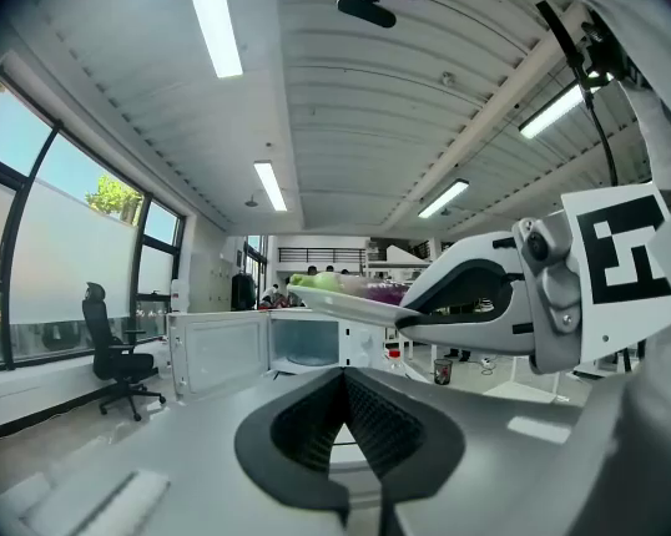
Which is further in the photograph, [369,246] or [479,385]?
[369,246]

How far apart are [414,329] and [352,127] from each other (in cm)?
225.0

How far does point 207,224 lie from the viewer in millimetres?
3142

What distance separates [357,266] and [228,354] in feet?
12.641

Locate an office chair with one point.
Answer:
[117, 354]

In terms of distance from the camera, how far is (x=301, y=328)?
0.892 m

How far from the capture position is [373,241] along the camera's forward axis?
13.886 ft

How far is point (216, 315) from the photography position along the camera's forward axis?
48.1 centimetres

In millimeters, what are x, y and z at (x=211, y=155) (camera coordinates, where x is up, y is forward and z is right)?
(1417, 1946, -1550)

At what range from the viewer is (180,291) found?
219.9 centimetres

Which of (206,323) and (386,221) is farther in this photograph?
(386,221)

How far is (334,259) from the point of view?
14.076 ft

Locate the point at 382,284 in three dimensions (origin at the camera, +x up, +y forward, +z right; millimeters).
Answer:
(-15, 170, 43)

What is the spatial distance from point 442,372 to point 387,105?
2966mm

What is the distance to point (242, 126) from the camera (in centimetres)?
163.2

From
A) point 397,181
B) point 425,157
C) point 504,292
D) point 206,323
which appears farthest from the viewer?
point 397,181

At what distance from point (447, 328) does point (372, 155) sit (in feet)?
8.391

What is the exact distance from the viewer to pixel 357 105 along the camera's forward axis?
1.485 metres
